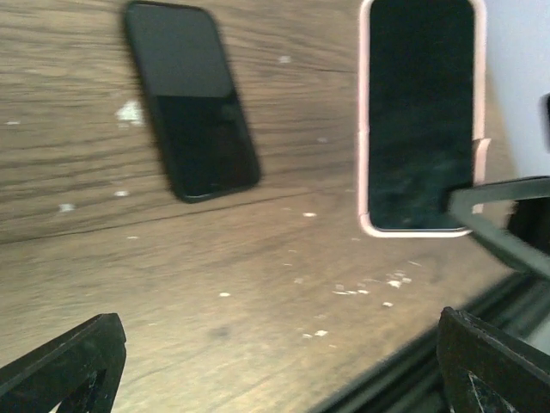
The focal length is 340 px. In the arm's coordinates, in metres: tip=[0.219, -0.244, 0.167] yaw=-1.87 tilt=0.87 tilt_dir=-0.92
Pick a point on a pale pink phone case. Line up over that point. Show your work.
Pale pink phone case: pixel (479, 144)
Spot straight below the gripper: (145, 309)
Offset right in the picture ≈ 0.153 m
Offset up in the picture ≈ 0.097 m
Picture right, in the arm's axes = (cos(yaw), sin(yaw)) = (cos(-1.87), sin(-1.87)) = (-0.295, -0.956)
Picture up, in the arm's axes = (-sin(yaw), cos(yaw)) = (0.956, -0.295)
Move = offset right * picture right + offset up * picture up = 0.153 * (-0.295, -0.956) + 0.097 * (0.956, -0.295) = (0.048, -0.175) m
Target = tip + move = (0.219, -0.244) + (0.048, -0.175) = (0.267, -0.419) m
Distance to move = sqrt(0.048^2 + (-0.175)^2) = 0.181 m
Lined up before moving (within 0.02 m)? 0.181 >= 0.02, so no
